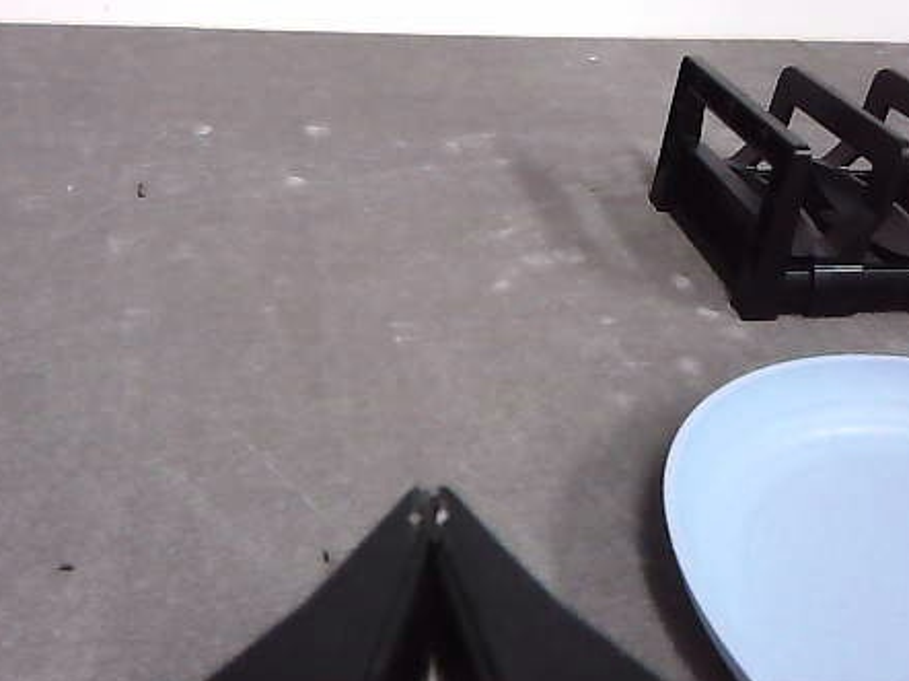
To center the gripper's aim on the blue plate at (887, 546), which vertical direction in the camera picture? Down
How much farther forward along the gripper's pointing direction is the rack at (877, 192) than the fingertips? 27 cm
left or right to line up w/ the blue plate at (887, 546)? Right
